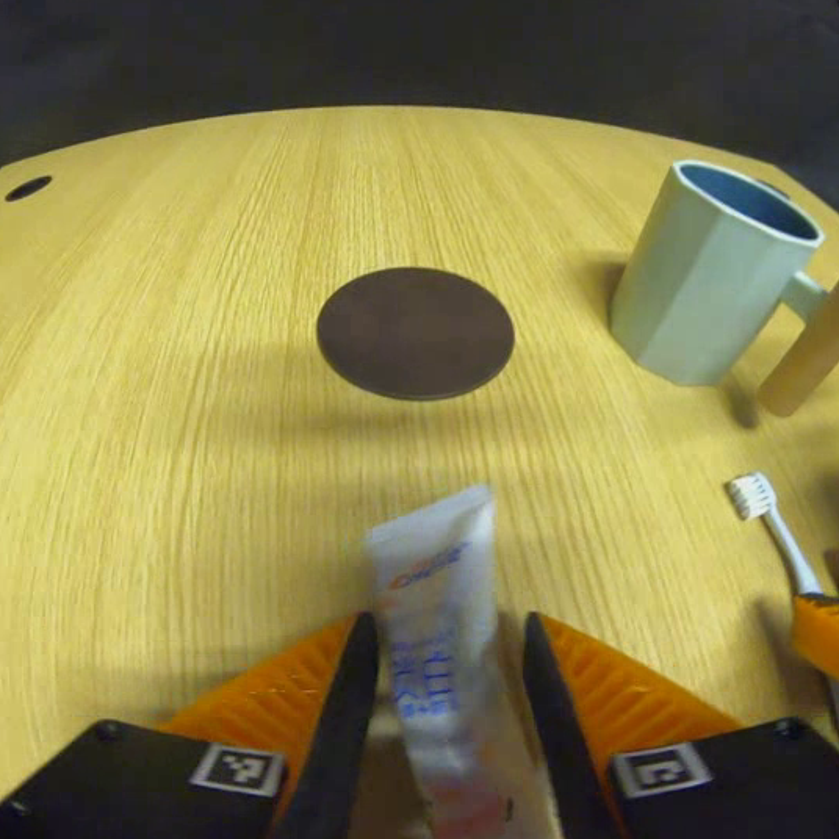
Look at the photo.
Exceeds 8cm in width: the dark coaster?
Yes

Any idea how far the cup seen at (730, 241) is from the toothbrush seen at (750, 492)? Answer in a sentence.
Measured in 3D, the distance from the cup seen at (730, 241) to the toothbrush seen at (750, 492) is 13.3cm.

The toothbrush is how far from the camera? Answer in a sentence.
The range from the camera to the toothbrush is 20.8cm.

